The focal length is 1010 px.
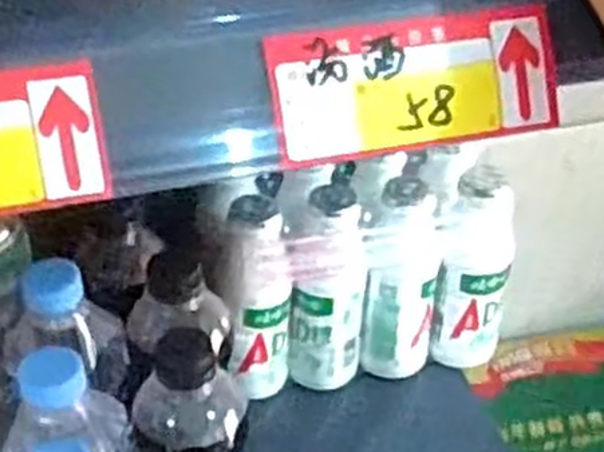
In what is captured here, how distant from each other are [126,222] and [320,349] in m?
0.159

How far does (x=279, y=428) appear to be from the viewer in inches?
25.98

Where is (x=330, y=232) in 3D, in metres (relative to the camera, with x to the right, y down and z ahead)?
(0.017, 0.004, 0.628)

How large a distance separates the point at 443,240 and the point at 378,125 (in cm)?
36.3

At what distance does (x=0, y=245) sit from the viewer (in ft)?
1.803

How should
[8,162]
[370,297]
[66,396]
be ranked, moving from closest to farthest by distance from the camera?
[8,162] < [66,396] < [370,297]

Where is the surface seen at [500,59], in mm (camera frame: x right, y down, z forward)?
(61, -51, 314)

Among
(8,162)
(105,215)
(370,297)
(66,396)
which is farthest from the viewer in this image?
(370,297)

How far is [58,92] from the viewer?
280 mm

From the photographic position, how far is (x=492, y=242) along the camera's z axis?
66.2cm

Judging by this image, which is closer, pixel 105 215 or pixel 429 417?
pixel 105 215

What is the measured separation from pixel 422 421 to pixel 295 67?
1.381 ft

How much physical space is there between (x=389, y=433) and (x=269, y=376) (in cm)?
8.9

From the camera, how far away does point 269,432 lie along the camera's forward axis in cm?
65.6

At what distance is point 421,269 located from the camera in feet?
2.157

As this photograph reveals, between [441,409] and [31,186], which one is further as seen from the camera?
[441,409]

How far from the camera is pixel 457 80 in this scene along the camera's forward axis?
1.015 feet

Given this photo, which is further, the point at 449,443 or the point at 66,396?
the point at 449,443

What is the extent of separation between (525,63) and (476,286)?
369 mm

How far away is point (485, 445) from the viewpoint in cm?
65.6

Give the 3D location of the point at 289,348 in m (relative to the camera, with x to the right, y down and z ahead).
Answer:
(-0.008, 0.083, 0.684)

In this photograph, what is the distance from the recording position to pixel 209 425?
1.700 ft

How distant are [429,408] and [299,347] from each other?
0.320 ft
